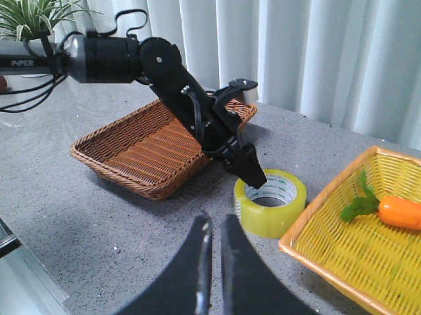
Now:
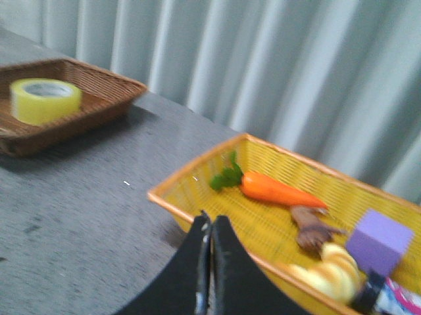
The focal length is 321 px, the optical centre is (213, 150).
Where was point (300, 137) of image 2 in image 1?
out of view
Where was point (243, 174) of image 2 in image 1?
[379, 201]
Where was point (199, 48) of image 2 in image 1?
[305, 49]
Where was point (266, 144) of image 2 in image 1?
[402, 157]
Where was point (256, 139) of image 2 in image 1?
[389, 152]
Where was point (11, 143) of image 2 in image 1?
[152, 193]
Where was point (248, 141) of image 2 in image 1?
[379, 155]
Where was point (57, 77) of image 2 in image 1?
hidden
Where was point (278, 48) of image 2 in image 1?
[403, 36]
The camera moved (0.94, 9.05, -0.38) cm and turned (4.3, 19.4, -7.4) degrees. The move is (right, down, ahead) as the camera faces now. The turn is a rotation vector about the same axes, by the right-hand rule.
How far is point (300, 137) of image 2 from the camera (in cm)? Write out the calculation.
Same point in image 1: out of view, so can't triangulate
Depth: about 71.7 cm
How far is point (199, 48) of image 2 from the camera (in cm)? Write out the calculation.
Same point in image 1: (305, 49)
Lens distortion: small
Corrected for the turn = (305, 49) rotated by (-4.3, -19.4, 7.4) degrees = (203, 84)
Parallax in y = 84 - 48 = 36 px
Pixels from centre = 84 - 150 = -66 px
Depth = (focal length * move down - pixels from centre * move ahead) / parallax = (321 * 9.05 - (-66) * (-0.38)) / 36 = (2905.05 - 25.08) / 36 = 2879.97 / 36 = 80.0 cm
